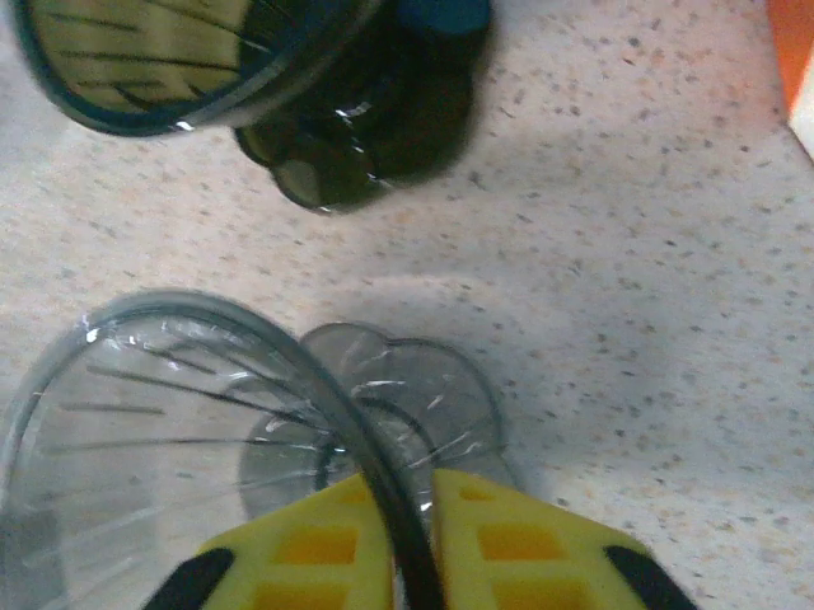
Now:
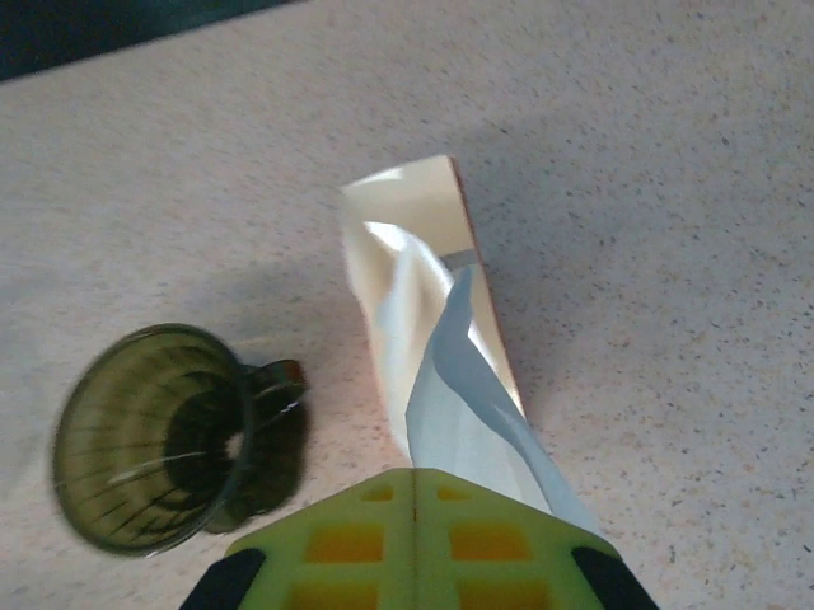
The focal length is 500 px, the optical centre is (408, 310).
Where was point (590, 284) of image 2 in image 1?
out of view
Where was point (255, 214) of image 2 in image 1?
out of view
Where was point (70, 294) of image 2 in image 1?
out of view
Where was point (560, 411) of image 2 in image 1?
out of view
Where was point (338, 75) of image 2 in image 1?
out of view
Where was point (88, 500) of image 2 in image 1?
[83, 54]
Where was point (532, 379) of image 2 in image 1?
out of view
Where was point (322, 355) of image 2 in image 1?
out of view
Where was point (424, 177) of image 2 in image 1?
out of view
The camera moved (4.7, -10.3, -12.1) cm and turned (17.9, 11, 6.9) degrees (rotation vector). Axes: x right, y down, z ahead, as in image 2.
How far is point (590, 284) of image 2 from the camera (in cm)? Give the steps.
In image 1: out of view, so can't triangulate
Estimated depth ≈ 29.3 cm
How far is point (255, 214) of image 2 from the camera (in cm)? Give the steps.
In image 1: out of view, so can't triangulate
Estimated depth ≈ 36.3 cm
